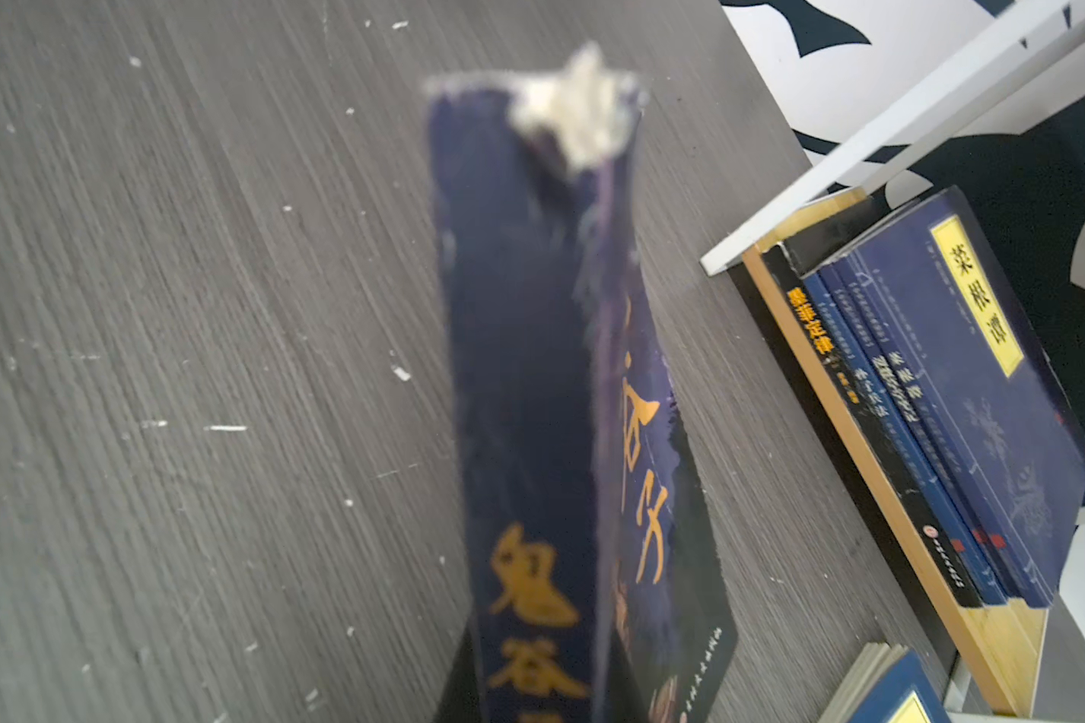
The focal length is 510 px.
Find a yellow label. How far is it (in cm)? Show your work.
Pixel: (949, 233)
Endpoints: (943, 222), (1013, 370)
Size in the image = √((1013 − 943)² + (370 − 222)²) = 164 px
True size ≈ 9.2 cm
Distance from the camera = focal length × true size ÷ size in the image = 510 × 9.2 ÷ 164 = 28.6 cm
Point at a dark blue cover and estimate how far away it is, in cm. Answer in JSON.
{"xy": [955, 530], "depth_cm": 26.2}
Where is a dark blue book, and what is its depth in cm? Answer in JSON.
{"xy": [924, 277], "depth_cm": 28.4}
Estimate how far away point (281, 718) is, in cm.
14.1
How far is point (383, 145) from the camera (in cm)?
22.8
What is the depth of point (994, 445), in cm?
26.8
